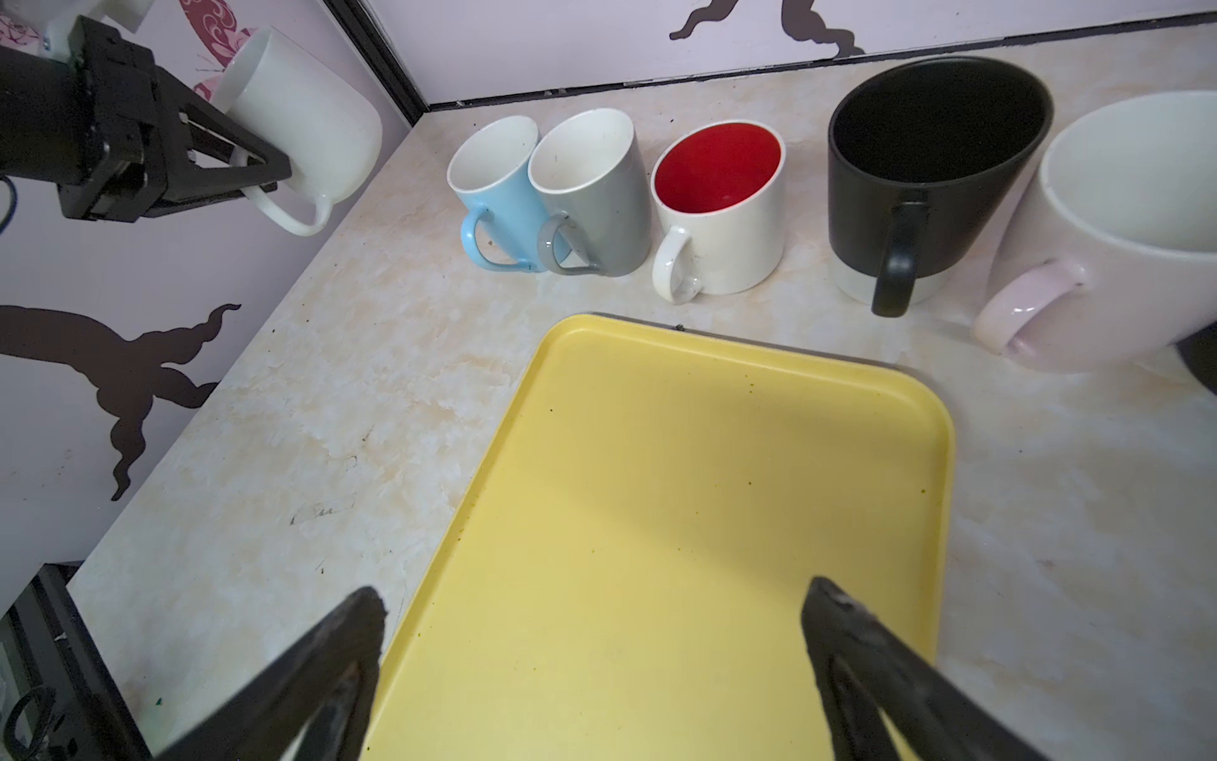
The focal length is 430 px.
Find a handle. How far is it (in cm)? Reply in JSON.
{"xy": [678, 286], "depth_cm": 29.2}
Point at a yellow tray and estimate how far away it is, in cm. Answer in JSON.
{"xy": [695, 471], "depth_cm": 26.8}
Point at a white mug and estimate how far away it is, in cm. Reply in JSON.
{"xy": [281, 93], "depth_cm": 28.9}
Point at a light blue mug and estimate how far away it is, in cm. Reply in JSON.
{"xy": [483, 165], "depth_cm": 37.4}
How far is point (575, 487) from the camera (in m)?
0.29
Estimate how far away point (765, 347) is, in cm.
29.3
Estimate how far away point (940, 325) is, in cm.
25.9
